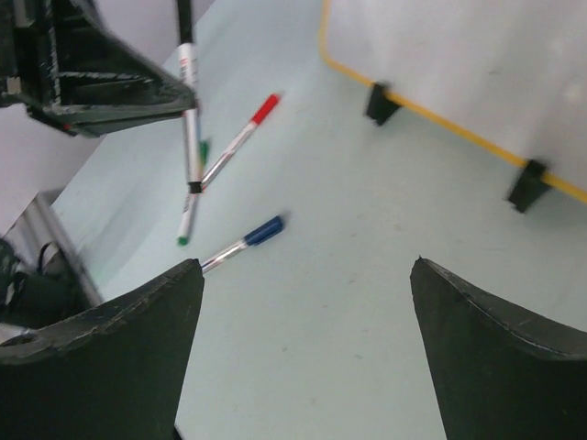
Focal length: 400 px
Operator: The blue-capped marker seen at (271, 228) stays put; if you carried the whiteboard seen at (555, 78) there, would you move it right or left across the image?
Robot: Left.
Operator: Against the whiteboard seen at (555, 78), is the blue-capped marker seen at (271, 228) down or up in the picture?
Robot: Down.
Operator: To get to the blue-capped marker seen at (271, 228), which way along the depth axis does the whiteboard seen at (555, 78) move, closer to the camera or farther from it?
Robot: Farther.
